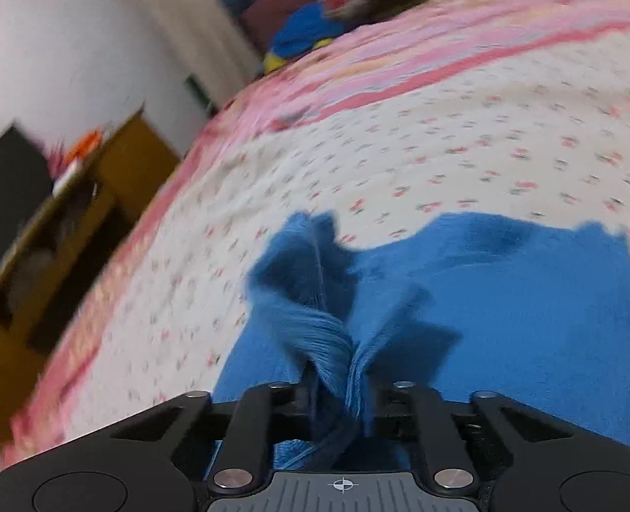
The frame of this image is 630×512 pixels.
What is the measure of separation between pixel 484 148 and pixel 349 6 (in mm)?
1390

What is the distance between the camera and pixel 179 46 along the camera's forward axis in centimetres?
200.7

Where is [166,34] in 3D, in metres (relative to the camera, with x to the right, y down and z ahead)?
(-0.964, -1.411, 1.962)

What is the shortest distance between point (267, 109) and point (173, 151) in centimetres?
85.1

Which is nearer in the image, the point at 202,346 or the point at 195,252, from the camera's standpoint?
the point at 202,346

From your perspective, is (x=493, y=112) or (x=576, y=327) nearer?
(x=576, y=327)

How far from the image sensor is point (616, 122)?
23.5 centimetres

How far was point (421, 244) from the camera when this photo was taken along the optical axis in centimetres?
23.5

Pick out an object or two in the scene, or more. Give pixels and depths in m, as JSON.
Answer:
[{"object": "wooden cabinet", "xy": [67, 242], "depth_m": 1.101}, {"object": "sweater", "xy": [520, 313], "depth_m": 0.162}]

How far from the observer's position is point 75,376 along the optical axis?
0.529 m

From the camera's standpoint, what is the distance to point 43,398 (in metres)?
0.576

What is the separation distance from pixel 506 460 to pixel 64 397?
686 millimetres

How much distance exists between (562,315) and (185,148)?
7.882 feet

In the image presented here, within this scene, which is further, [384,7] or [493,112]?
[384,7]

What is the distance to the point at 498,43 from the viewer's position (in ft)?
1.473

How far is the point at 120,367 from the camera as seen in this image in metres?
0.434

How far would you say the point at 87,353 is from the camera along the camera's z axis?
1.791 feet

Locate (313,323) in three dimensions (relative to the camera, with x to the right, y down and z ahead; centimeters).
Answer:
(-0.1, 2.3, 12.6)
